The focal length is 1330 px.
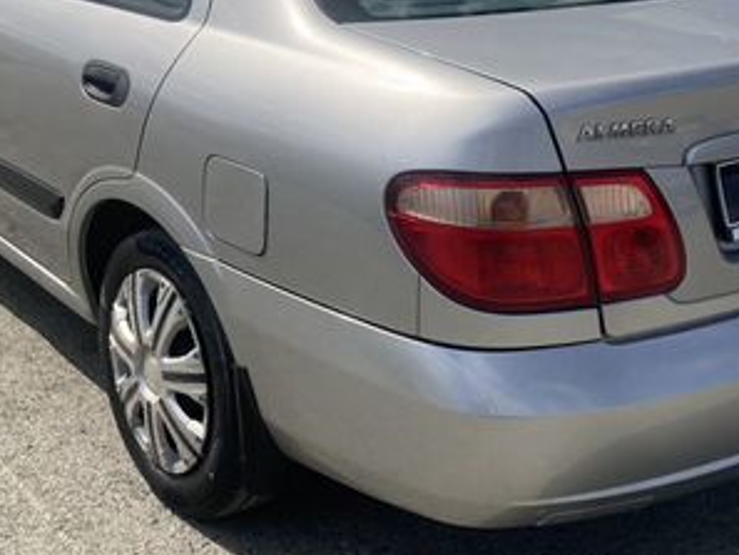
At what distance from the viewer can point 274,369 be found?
2617 mm

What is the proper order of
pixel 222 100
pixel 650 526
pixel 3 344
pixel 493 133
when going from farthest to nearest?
1. pixel 3 344
2. pixel 650 526
3. pixel 222 100
4. pixel 493 133

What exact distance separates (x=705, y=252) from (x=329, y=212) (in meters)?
0.68

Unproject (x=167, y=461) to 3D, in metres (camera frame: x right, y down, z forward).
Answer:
(-0.47, 0.42, 3.10)

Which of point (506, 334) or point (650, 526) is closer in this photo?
point (506, 334)

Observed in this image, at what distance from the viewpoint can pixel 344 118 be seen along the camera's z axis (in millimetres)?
2413

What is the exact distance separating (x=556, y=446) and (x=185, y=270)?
0.94m

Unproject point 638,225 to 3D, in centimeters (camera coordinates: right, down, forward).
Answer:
(47, -9, 232)

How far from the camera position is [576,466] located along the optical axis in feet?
7.65

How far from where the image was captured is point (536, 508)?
2390mm

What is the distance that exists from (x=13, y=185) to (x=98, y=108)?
592 mm

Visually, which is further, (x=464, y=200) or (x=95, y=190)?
(x=95, y=190)

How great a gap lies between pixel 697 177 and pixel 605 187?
0.66 feet

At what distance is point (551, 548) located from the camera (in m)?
3.08

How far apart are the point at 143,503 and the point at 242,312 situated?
2.53ft

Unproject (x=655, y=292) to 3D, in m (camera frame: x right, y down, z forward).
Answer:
(0.51, 0.03, 2.36)

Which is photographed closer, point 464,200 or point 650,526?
point 464,200

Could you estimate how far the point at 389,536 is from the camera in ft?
10.2

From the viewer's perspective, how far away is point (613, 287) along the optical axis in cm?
232

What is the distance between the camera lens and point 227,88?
2667mm

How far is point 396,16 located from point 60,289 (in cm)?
130

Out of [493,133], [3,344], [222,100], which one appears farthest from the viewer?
[3,344]

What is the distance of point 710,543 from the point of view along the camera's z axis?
3.11 metres
